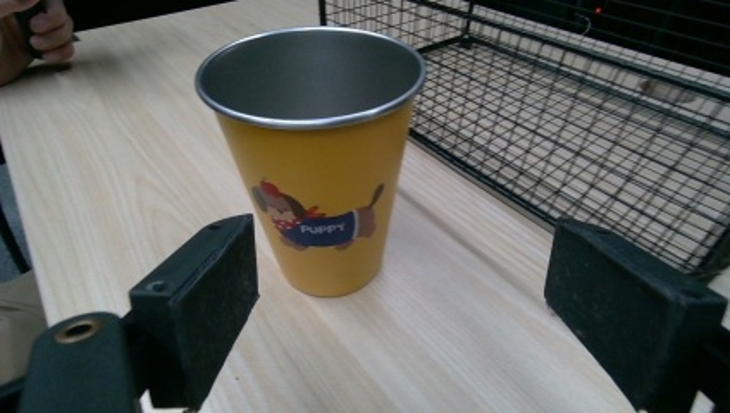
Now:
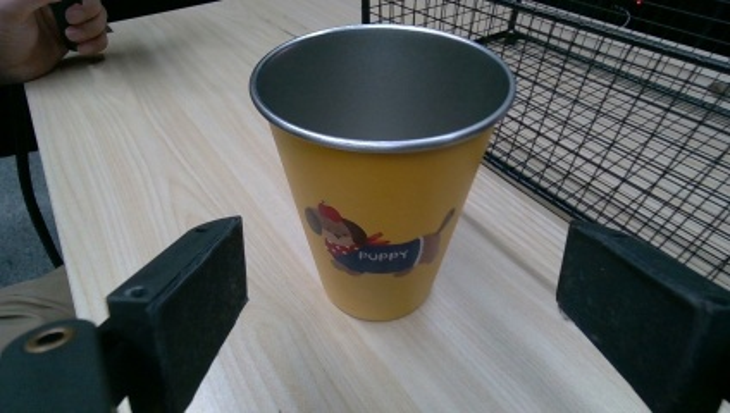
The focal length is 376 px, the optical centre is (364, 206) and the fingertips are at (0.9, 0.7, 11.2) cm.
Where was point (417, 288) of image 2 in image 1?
[363, 263]
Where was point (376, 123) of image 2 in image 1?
[308, 106]
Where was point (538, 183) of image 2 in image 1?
[480, 170]
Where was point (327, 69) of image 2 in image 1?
[267, 65]
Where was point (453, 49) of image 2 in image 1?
[379, 45]
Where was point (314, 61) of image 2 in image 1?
[255, 58]
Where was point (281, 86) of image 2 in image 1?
[224, 80]
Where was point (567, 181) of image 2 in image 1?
[506, 168]
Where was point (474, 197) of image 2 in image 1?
[423, 185]
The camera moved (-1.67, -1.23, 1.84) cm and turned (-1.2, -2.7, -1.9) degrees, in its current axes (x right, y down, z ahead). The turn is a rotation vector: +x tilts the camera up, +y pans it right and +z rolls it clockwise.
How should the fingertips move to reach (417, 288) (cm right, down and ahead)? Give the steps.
Same point in image 1: (363, 263)
Lens distortion: small
Corrected for the turn = (363, 263) rotated by (1.2, 2.7, 1.9) degrees = (379, 255)
Shift in x = 379 - 417 = -38 px
Pixels from centre = 379 - 364 = 15 px
Depth = (focal length * move right - pixels from centre * move ahead) / shift = (376 * (-1.67) - 15 * 1.84) / (-38) = (-627.92 - 27.6) / (-38) = -655.52 / (-38) = 17.3 cm
Right of the camera = (x - centre x) * depth / focal length = (417 - 364) * 17.3 / 376 = 2.4 cm
Down from the camera = (y - centre y) * depth / focal length = (288 - 206) * 17.3 / 376 = 3.8 cm
Offset = (right, down, depth) - fingertips = (2.4, 3.8, 17.3) - (0.9, 0.7, 11.2) = (1.5, 3.1, 6.1) cm
Would closing now pinch that exact spot? no
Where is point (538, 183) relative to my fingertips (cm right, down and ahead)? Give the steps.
Same point in image 1: (480, 170)
Lens distortion: small
Corrected for the turn = (480, 170) rotated by (1.2, 2.7, 1.9) degrees = (501, 166)
Shift in x = 501 - 538 = -37 px
Pixels from centre = 501 - 364 = 137 px
Depth = (focal length * move right - pixels from centre * move ahead) / shift = (376 * (-1.67) - 137 * 1.84) / (-37) = (-627.92 - 252.08) / (-37) = -880 / (-37) = 23.8 cm
Right of the camera = (x - centre x) * depth / focal length = (538 - 364) * 23.8 / 376 = 11.0 cm
Down from the camera = (y - centre y) * depth / focal length = (183 - 206) * 23.8 / 376 = -1.5 cm
Offset = (right, down, depth) - fingertips = (11.0, -1.5, 23.8) - (0.9, 0.7, 11.2) = (10.1, -2.2, 12.6) cm
Would closing now pinch that exact spot? no
